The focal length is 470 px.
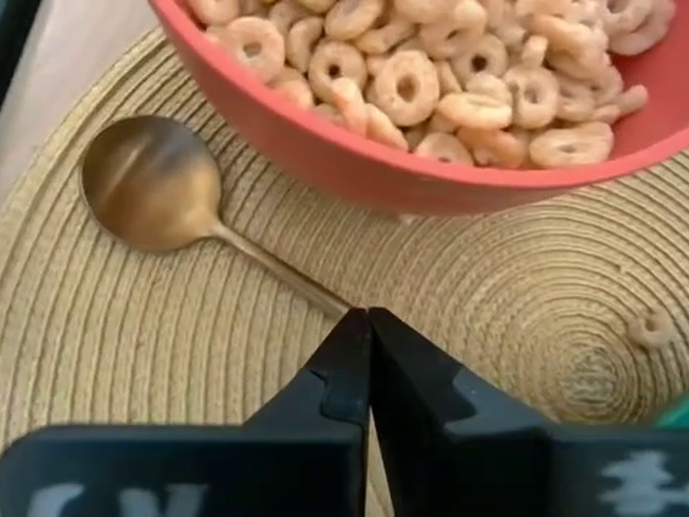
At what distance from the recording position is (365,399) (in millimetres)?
67

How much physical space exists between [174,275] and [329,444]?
0.384ft

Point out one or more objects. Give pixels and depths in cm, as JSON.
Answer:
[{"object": "gold spoon", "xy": [150, 181], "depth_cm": 13.3}]

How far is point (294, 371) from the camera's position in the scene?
137 millimetres

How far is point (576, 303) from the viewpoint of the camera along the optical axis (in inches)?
6.29

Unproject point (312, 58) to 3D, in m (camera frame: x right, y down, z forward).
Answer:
(-0.008, -0.047, 0.109)

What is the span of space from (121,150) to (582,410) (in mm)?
161

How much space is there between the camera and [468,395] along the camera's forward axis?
6.6 centimetres

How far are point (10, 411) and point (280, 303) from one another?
79 millimetres

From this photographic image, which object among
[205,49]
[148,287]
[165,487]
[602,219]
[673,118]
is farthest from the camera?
[602,219]

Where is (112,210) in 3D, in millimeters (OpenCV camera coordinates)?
(-66, -14, 129)

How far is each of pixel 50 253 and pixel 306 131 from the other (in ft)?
0.327

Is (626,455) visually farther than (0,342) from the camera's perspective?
No

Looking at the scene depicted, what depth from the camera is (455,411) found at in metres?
0.062

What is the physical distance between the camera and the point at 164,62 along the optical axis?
0.157 m

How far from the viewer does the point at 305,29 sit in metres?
0.109

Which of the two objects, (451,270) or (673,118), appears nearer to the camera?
(673,118)

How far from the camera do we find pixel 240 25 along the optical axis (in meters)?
0.104
